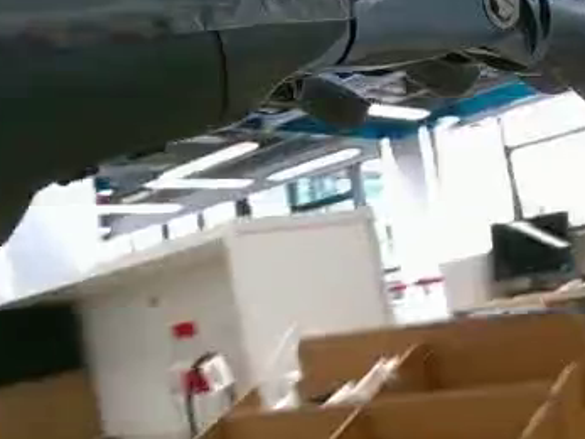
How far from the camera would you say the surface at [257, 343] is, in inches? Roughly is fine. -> 27 in.
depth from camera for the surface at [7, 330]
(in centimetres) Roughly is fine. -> 121 cm.
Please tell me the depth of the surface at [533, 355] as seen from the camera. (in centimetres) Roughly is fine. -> 31 cm.
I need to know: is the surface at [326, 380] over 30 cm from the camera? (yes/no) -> Yes.
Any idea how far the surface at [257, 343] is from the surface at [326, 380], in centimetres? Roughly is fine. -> 28 cm.
